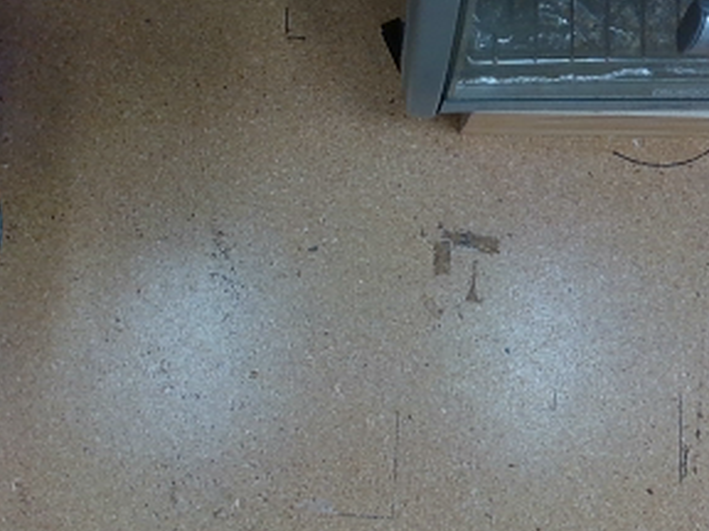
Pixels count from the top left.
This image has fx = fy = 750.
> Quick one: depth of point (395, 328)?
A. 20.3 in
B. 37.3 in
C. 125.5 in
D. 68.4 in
A
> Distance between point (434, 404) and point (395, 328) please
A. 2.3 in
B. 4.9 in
A
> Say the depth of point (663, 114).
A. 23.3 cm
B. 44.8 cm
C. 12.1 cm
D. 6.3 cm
B
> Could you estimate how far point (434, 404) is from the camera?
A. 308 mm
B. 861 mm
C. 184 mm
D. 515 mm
D
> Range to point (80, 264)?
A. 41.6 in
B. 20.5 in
B
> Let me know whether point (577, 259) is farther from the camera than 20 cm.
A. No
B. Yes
B
